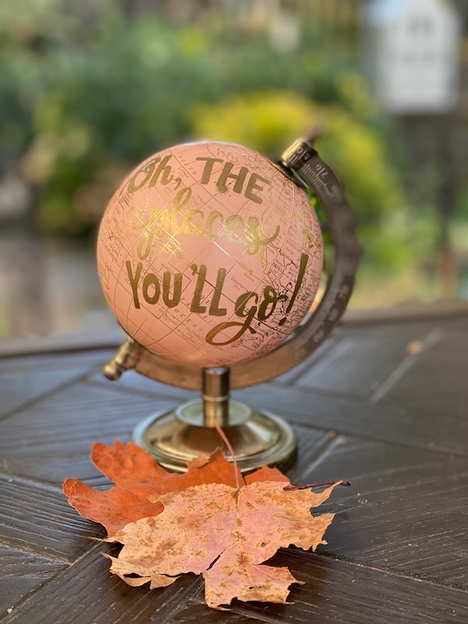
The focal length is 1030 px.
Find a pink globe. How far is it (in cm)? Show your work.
Position in the image: (209, 254)
Endpoints: (114, 195), (305, 315)
Span in pixels = √((305 - 114)² + (315 - 195)²) = 226 px
Actual span ≈ 11.9 cm
Distance from the camera = focal length · actual span / span in pixels = 1030 · 11.9 / 226 = 54.2 cm
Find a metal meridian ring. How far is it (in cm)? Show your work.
Position in the image: (328, 306)
Endpoints: (231, 387), (345, 198)
Span in pixels = √((345 - 231)² + (387 - 198)²) = 221 px
Actual span ≈ 13.4 cm
Distance from the camera = focal length · actual span / span in pixels = 1030 · 13.4 / 221 = 62.5 cm
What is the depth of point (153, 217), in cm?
53.7
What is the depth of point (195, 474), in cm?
55.1
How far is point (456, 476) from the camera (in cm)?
60.1
